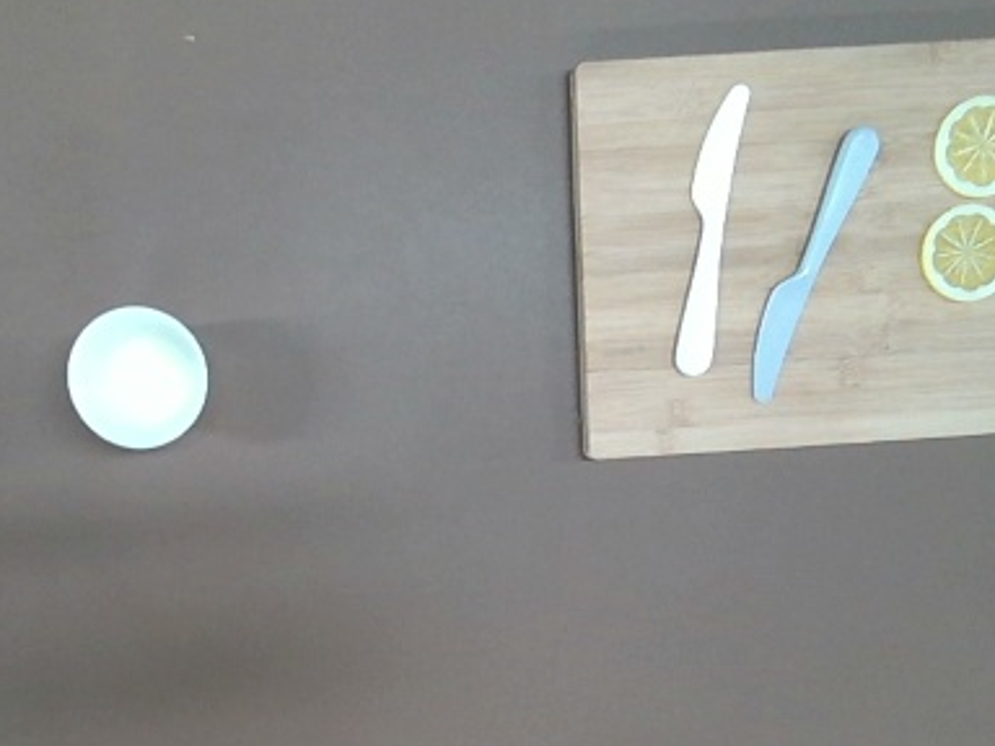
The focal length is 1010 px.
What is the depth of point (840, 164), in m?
0.606
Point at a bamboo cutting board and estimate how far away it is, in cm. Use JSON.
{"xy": [892, 361], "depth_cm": 62.7}
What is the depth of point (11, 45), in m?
0.599
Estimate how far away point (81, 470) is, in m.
0.636
